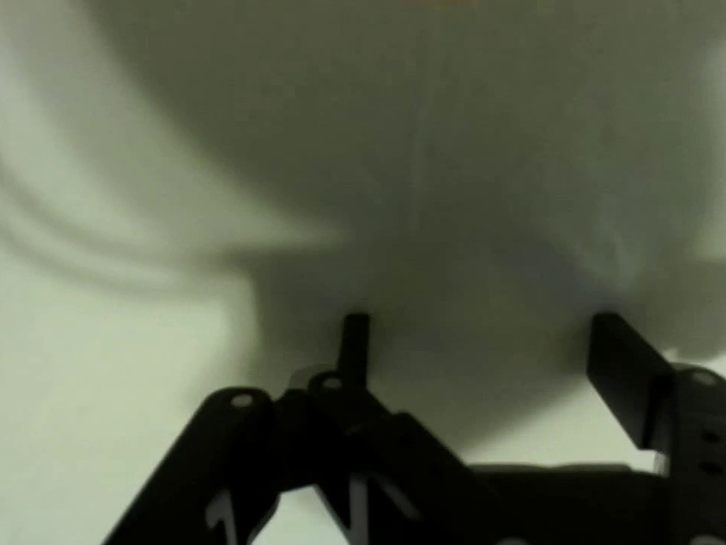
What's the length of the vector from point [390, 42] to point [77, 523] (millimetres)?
About 195 mm.
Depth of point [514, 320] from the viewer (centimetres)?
About 16.5 cm.
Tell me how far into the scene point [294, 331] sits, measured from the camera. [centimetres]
About 16.7 cm.
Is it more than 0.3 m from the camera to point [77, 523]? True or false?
False.
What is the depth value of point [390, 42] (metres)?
About 0.134 m.
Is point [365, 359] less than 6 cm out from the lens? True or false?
False.
